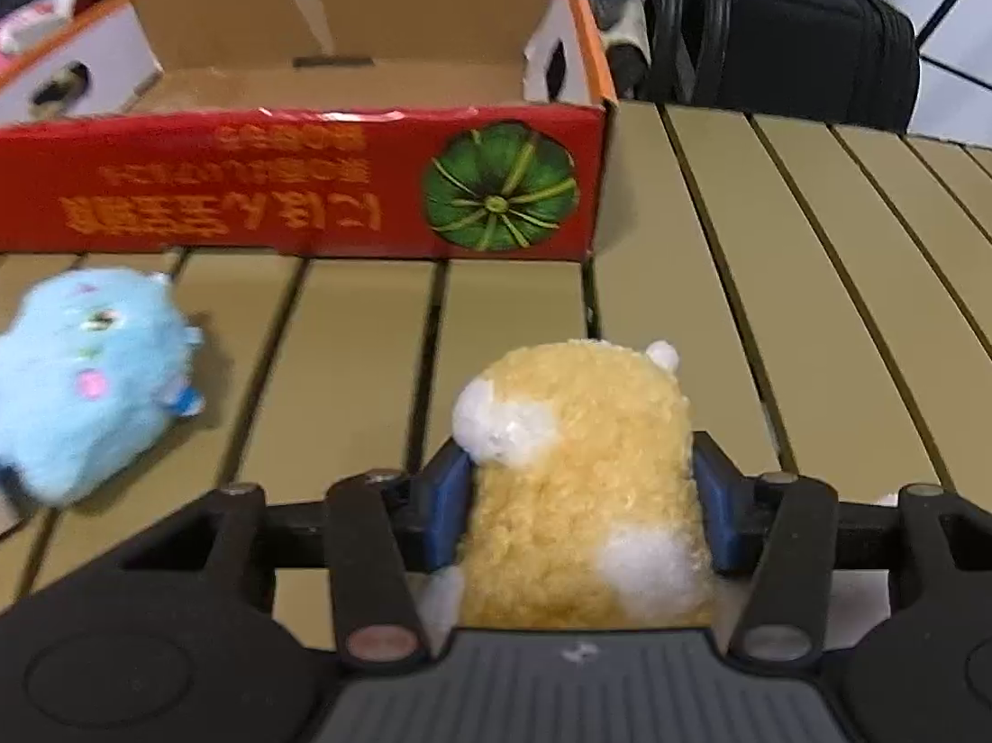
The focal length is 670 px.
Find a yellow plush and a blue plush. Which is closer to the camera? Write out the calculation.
Yellow plush: at (582, 486), depth ≈ 11.0 cm
Blue plush: at (86, 387), depth ≈ 15.7 cm
Comparison: 11.0 < 15.7
Closer: yellow plush
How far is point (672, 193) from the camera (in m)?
0.337
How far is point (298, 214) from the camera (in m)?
0.251
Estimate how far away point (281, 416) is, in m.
0.204
